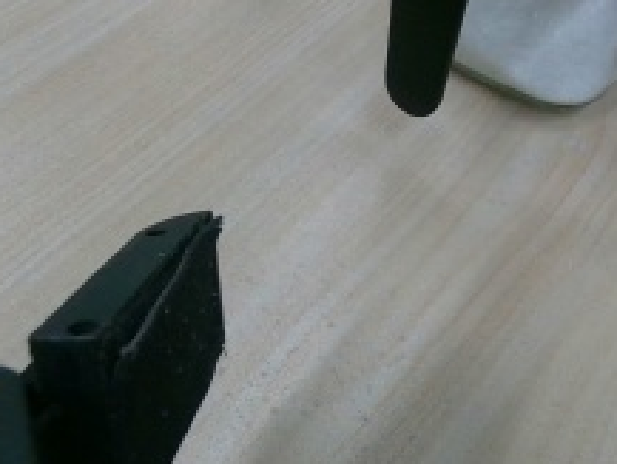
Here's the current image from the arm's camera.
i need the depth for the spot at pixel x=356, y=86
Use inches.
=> Approximately 7.2 in.
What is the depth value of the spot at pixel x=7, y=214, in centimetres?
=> Roughly 16.5 cm from the viewpoint.
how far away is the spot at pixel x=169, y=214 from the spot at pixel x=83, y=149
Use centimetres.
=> Straight line: 3.3 cm.
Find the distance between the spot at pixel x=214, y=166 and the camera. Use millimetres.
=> Approximately 169 mm.
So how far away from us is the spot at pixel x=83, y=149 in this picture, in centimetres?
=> Roughly 17.5 cm.
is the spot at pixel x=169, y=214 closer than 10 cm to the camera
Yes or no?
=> no
